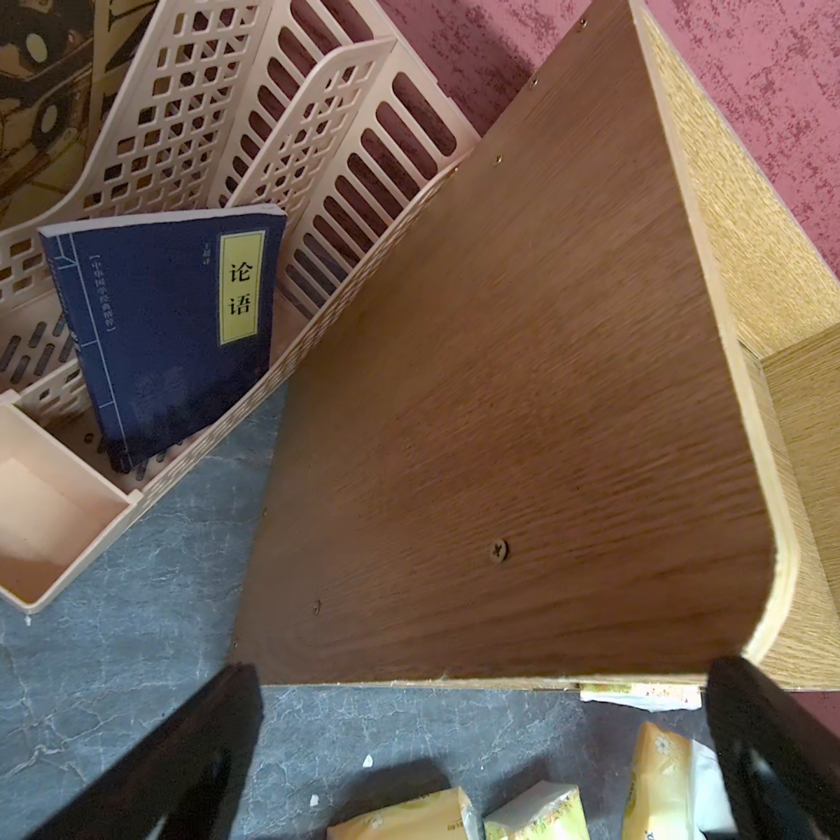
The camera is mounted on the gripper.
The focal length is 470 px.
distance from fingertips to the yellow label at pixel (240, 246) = 12.6 in.
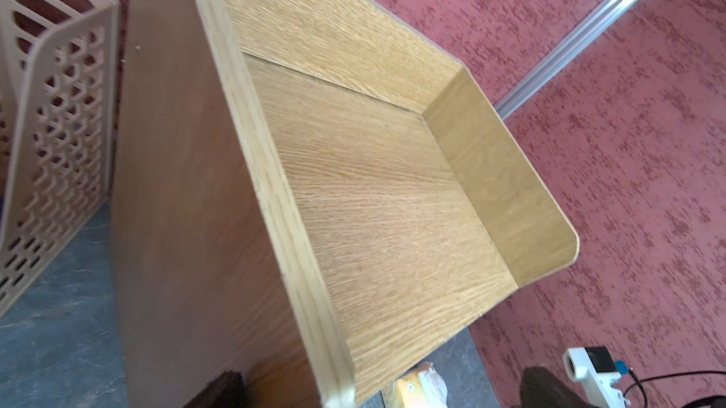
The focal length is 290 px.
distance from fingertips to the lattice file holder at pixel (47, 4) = 15.2 in.
